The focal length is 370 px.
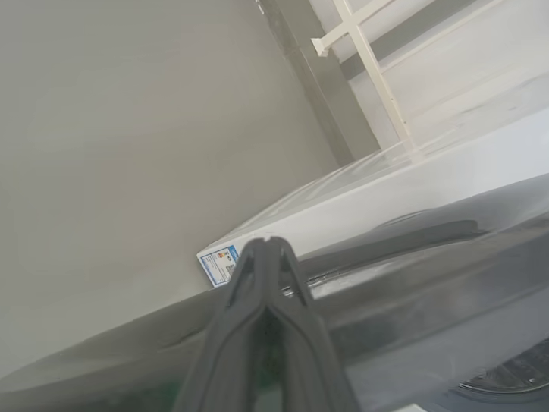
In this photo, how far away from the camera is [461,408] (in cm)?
60.4

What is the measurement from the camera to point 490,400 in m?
0.580

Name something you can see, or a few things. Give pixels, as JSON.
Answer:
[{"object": "white rack", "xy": [352, 23]}]

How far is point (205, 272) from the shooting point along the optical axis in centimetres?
74.7

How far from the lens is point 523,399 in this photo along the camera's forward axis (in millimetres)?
558

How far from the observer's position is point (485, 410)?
0.587 meters

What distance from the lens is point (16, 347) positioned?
1.656ft

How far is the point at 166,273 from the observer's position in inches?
27.12
